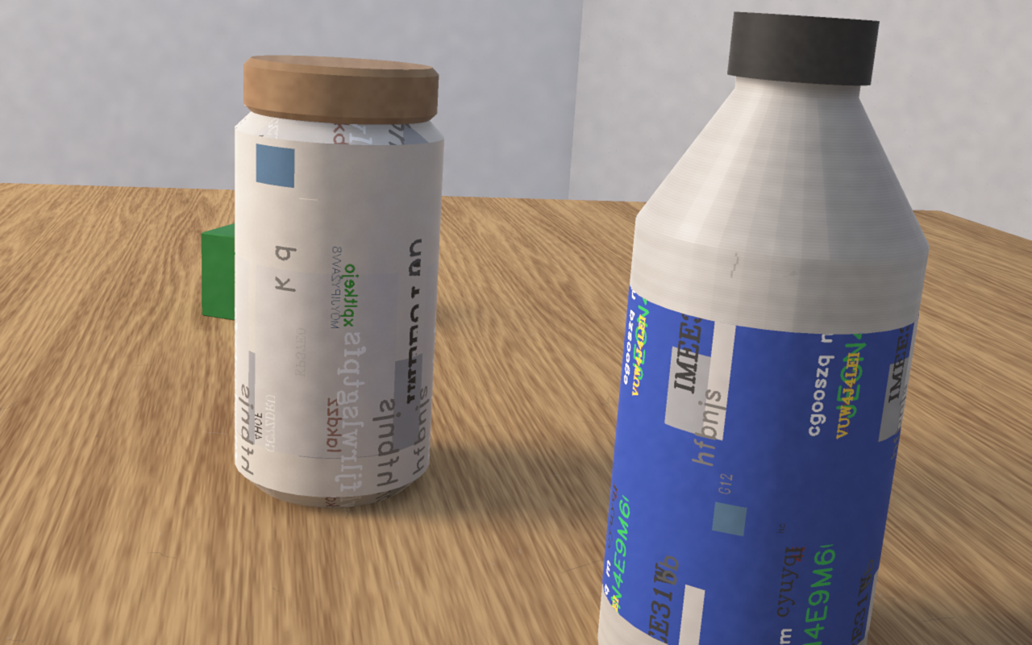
<question>Which sits closer to the camera, the spot at pixel (452, 149) or the bottle at (765, 359), in this frame? Tell me briefly.</question>
<answer>Going with the bottle at (765, 359).</answer>
<question>The spot at pixel (656, 282) vs the jar at (335, 276): is the first one farther from the camera? True or false?</question>
<answer>false</answer>
<question>Judging by depth only, is the spot at pixel (568, 289) nearer to the viewer than the spot at pixel (243, 277)? True or false?</question>
<answer>false</answer>
